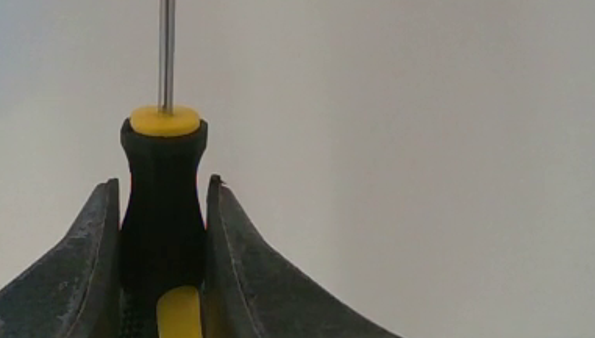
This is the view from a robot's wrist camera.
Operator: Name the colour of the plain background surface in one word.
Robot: grey
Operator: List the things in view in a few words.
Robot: screwdriver, gripper fingers, plain pale surface
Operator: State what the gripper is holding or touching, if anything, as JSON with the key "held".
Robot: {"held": "screwdriver"}
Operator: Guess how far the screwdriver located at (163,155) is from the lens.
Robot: 12.5cm
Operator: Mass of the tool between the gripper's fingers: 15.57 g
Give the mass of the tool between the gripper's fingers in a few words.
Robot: 15.57 g
